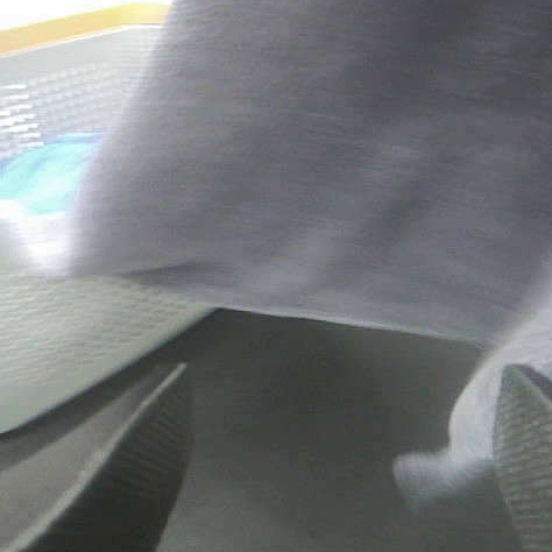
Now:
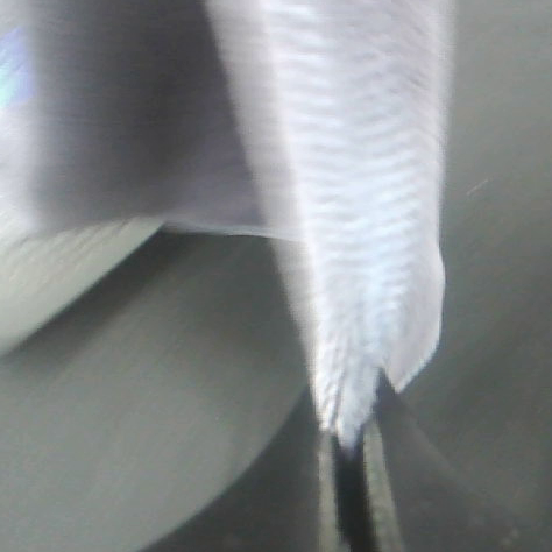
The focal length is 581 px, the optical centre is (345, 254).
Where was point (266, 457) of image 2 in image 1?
on the gripper
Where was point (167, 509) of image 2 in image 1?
out of view
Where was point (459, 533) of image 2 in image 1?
on the gripper
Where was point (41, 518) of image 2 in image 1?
out of view
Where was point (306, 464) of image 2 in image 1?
on the gripper
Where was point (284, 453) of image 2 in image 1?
on the gripper
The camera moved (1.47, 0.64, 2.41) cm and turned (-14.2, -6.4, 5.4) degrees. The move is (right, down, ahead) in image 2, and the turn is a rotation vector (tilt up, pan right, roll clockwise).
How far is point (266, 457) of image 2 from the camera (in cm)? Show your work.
Same point in image 1: it moves with the camera, so can't triangulate
Estimated depth ≈ 8.2 cm
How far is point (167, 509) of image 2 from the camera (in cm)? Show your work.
Same point in image 1: out of view, so can't triangulate
Estimated depth ≈ 33.6 cm
